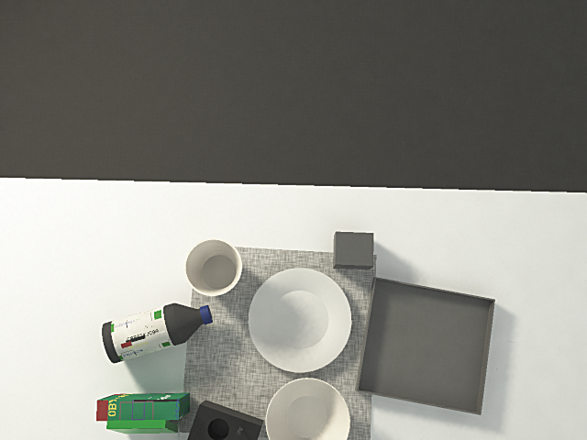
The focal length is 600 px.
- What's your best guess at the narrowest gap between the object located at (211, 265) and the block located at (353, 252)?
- roughly 15 cm
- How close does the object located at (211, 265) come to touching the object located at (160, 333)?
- roughly 2 cm
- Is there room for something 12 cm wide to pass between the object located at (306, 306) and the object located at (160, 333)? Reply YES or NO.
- NO
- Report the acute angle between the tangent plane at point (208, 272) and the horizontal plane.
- roughly 0°
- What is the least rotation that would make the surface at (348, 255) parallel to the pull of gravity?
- roughly 90°
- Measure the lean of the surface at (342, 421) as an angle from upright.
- roughly 27°
